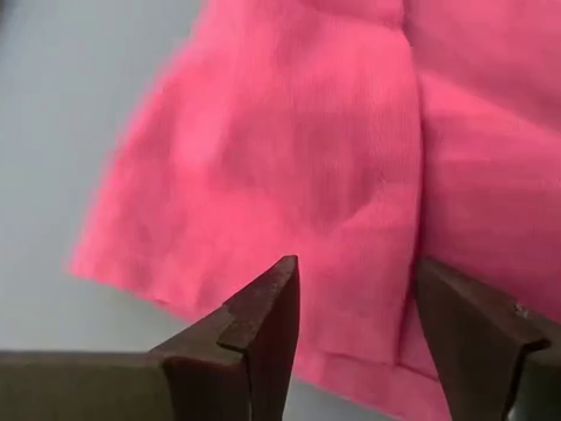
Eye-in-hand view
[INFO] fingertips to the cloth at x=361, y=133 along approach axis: 2.9 cm
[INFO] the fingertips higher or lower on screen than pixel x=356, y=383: higher
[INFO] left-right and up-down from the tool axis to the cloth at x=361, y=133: right: 0.2 cm, up: 3.8 cm
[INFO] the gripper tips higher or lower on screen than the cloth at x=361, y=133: lower
